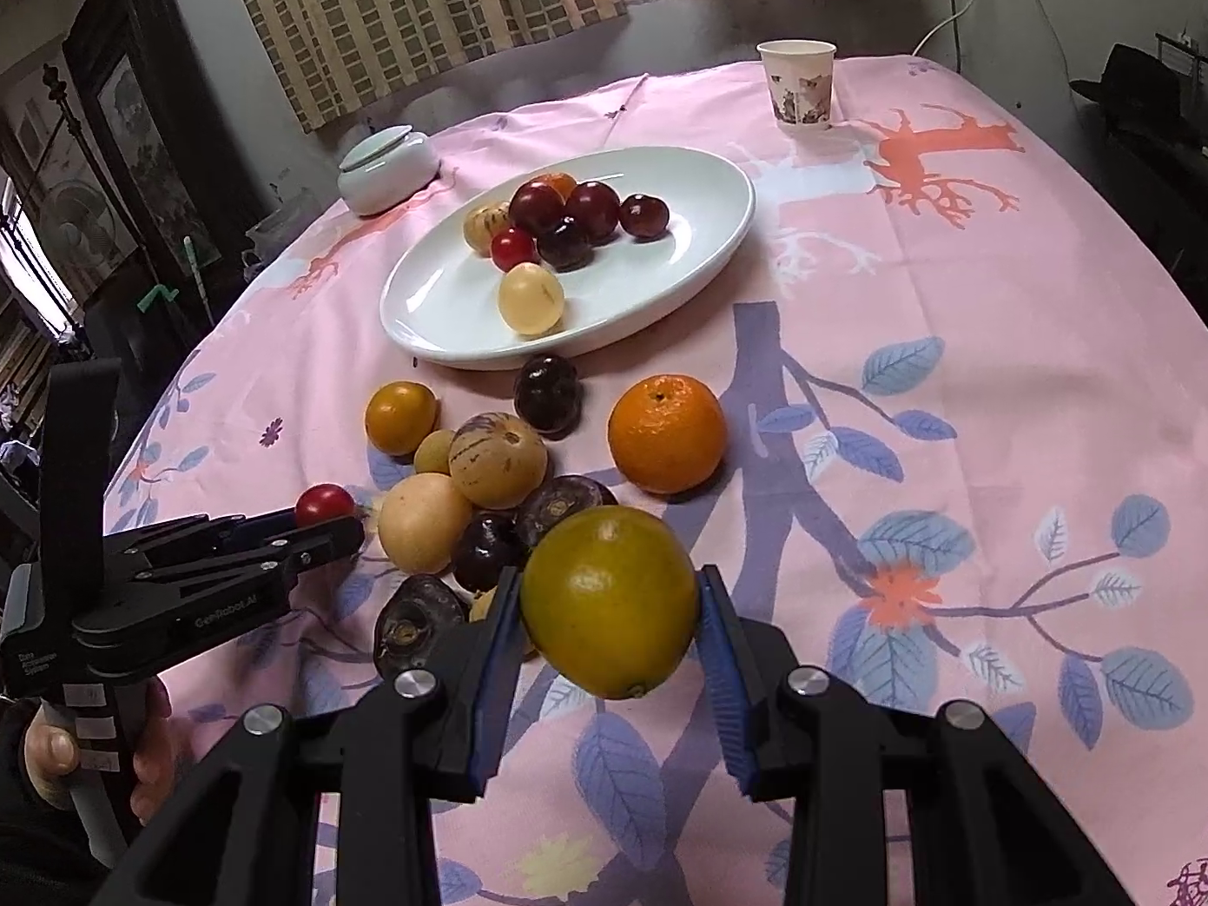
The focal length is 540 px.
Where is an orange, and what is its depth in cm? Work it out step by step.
Position in the image: (666, 430)
Opposite edges: (647, 378), (687, 489)
Size in pixels = √((687 - 647)² + (489 - 378)²) = 118 px
True size ≈ 4.5 cm
Depth = focal length · true size / size in pixels = 540 · 4.5 / 118 = 20.6 cm
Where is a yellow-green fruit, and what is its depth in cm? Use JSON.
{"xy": [609, 591], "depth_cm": 10.0}
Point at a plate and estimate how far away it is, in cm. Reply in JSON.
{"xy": [439, 312], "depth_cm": 34.4}
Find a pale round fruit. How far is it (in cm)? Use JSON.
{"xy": [425, 512], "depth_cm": 20.5}
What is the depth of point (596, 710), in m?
0.165
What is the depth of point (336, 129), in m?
1.190
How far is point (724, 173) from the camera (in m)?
0.323
